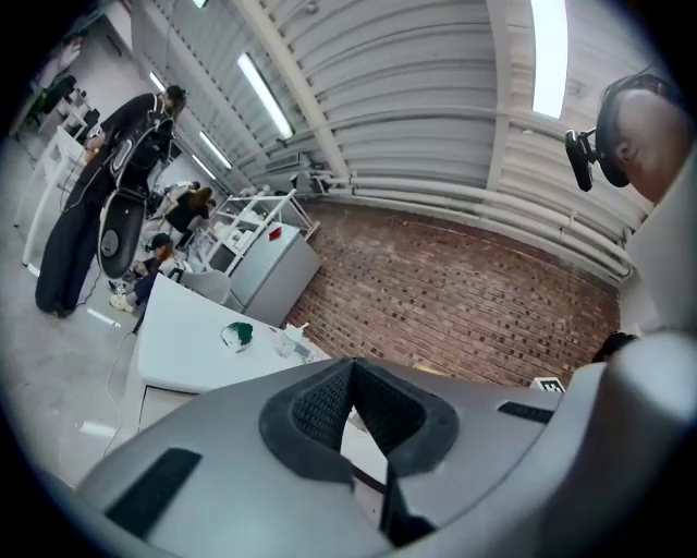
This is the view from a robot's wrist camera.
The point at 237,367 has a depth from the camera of 442 millimetres.
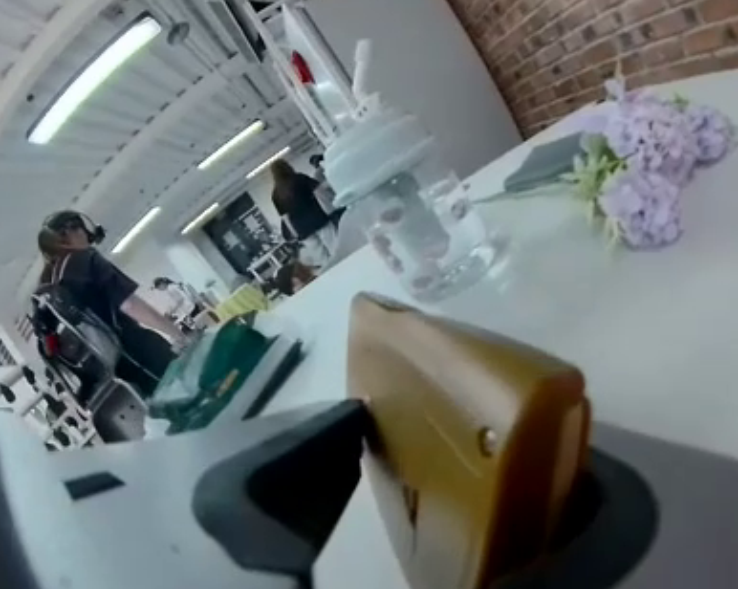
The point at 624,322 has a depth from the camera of 109 millimetres.
